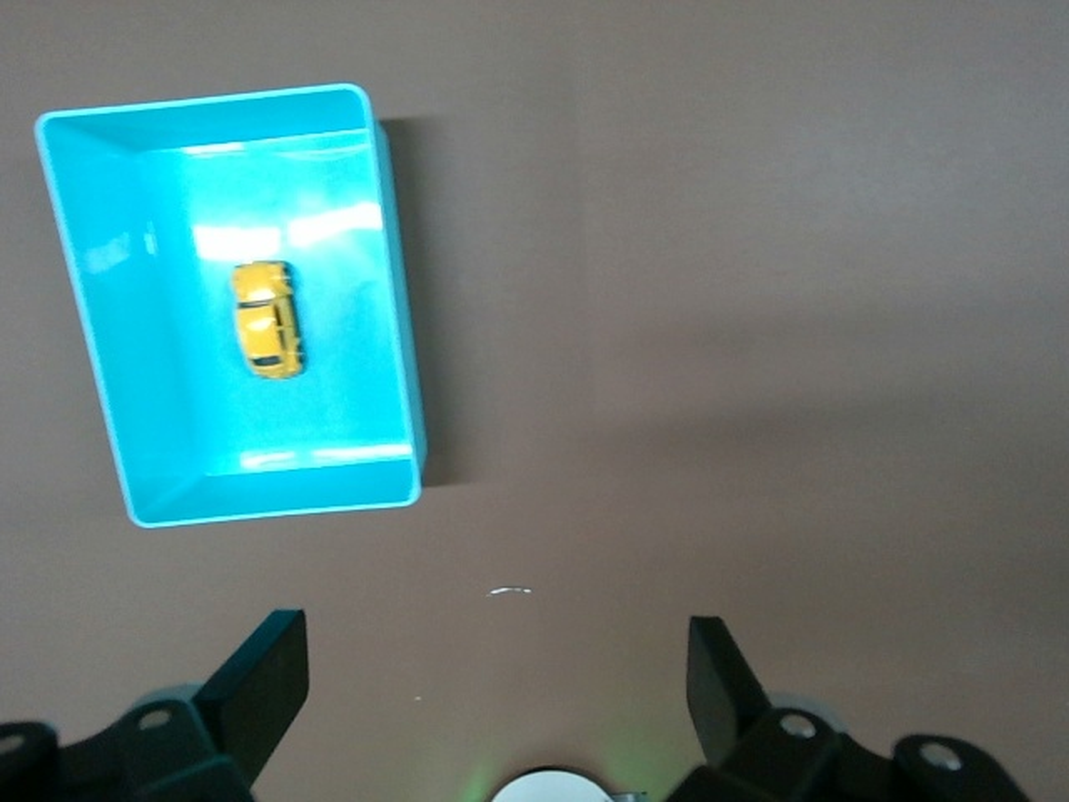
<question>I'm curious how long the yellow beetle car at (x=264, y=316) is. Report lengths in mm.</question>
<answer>Best guess, 100 millimeters.</answer>
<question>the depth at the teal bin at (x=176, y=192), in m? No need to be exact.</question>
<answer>The camera is 0.57 meters from the teal bin at (x=176, y=192).</answer>
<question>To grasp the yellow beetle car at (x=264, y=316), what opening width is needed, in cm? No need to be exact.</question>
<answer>About 5 centimeters, judging by the image.</answer>
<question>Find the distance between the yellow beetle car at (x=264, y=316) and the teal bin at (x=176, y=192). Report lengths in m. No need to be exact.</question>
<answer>My estimate is 0.14 meters.</answer>
